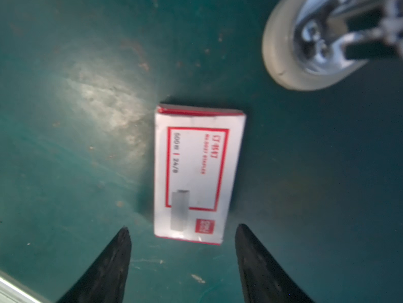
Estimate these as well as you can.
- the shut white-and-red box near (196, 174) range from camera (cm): 8.2
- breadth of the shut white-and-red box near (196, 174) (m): 0.038
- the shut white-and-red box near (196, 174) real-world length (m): 0.071
